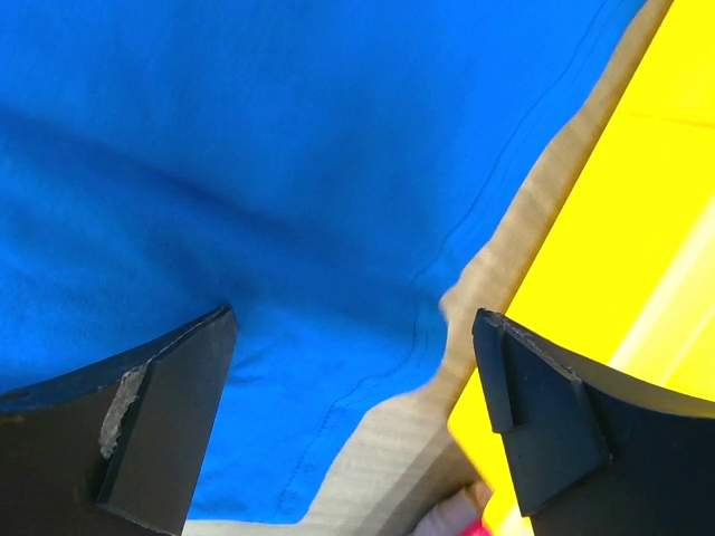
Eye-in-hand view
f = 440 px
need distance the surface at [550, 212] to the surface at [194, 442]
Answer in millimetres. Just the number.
174
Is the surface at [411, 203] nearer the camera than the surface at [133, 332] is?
Nope
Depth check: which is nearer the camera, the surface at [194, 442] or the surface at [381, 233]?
surface at [194, 442]
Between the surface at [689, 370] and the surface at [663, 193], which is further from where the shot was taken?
surface at [689, 370]
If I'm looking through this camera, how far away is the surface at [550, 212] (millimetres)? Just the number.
203
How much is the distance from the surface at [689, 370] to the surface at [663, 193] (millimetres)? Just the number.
244
